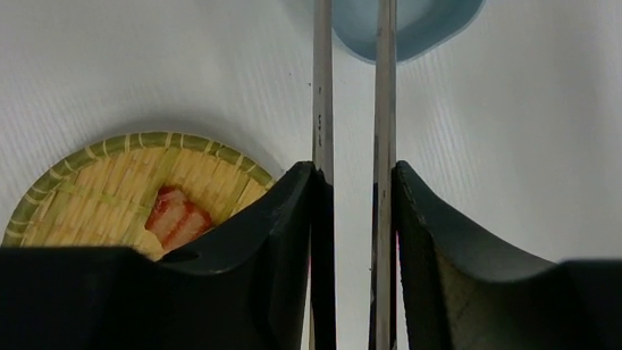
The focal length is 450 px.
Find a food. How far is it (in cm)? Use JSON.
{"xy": [177, 222], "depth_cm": 26.9}
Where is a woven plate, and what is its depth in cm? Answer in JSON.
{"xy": [94, 199], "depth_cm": 26.2}
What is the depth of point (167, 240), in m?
0.27
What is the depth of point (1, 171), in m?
0.26
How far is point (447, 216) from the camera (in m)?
0.10
